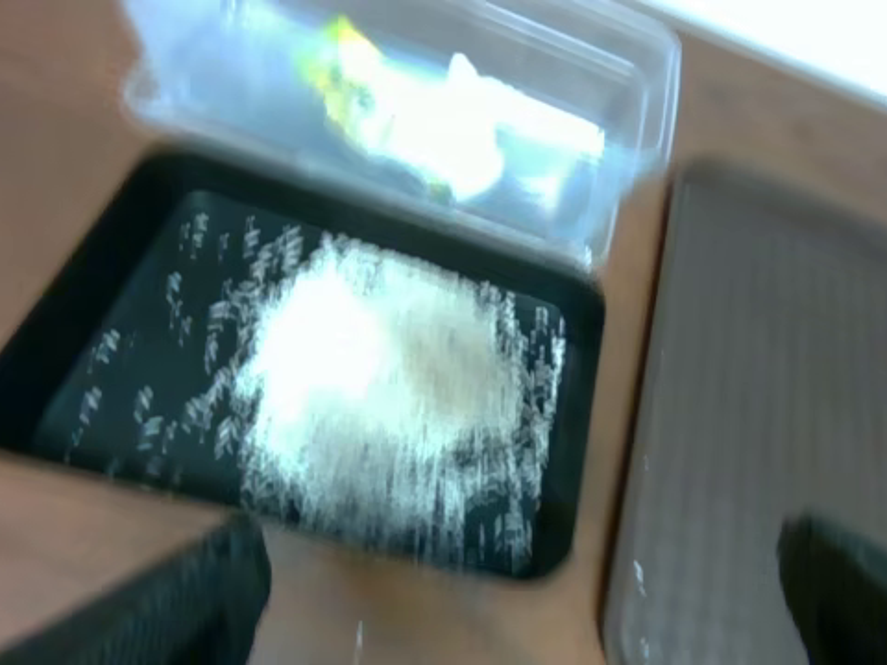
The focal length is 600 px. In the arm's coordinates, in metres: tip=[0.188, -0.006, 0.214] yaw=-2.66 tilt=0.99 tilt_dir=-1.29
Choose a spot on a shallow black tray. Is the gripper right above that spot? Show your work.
Shallow black tray: pixel (106, 287)
Spot straight below the gripper: (378, 622)
Gap right in the picture ≈ -0.160 m
Gap up in the picture ≈ 0.154 m
Picture right, in the arm's axes = (cos(yaw), sin(yaw)) = (cos(-2.66), sin(-2.66)) = (-0.886, -0.463)
Picture up, in the arm's axes = (-sin(yaw), cos(yaw)) = (0.463, -0.886)
Move = gap right * picture right + gap up * picture up = -0.160 * (-0.886, -0.463) + 0.154 * (0.463, -0.886) = (0.213, -0.062) m
New position = tip + move = (0.188, -0.006) + (0.213, -0.062) = (0.401, -0.068) m
Length of the move = sqrt(0.213^2 + (-0.062)^2) = 0.222 m
Lined up (within 0.02 m)? 0.222 >= 0.02, so no
